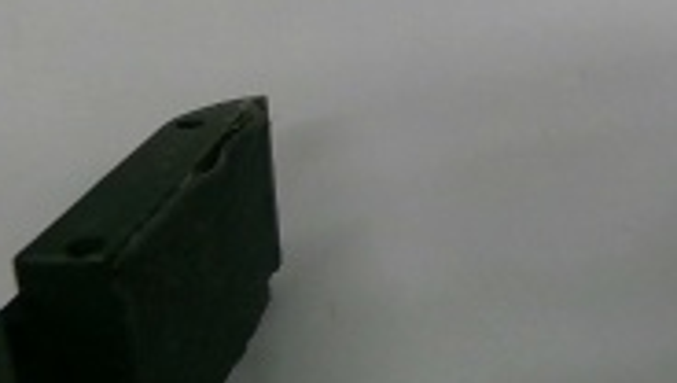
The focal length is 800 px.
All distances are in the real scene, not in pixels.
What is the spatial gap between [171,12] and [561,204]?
71 mm

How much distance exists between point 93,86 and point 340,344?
0.189 ft

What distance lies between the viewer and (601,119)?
0.378 ft

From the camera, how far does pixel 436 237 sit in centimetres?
11.3

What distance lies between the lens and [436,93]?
12.2 centimetres

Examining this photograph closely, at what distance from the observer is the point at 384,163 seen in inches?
4.69

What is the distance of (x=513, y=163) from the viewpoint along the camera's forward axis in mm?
115

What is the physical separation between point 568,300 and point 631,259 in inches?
0.42

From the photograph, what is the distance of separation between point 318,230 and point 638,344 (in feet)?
0.153

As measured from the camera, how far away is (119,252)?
0.227ft

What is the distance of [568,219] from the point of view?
0.110m

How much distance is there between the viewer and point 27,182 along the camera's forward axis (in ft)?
0.421

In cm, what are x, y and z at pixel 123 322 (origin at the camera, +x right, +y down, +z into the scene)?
(-1.7, 1.0, 7.0)

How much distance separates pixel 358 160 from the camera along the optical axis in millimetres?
120

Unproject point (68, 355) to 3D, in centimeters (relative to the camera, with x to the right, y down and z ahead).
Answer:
(-2.1, 1.3, 7.2)

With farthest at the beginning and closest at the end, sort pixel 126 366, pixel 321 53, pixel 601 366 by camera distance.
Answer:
1. pixel 321 53
2. pixel 601 366
3. pixel 126 366

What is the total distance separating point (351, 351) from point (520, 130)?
40 mm

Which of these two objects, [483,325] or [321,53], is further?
[321,53]

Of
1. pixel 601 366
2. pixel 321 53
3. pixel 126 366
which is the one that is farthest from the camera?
pixel 321 53

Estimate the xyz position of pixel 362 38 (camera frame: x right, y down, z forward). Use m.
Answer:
(0.004, -0.024, 0.128)

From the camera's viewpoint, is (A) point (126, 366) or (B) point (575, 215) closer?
(A) point (126, 366)

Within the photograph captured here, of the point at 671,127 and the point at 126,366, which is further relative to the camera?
the point at 671,127
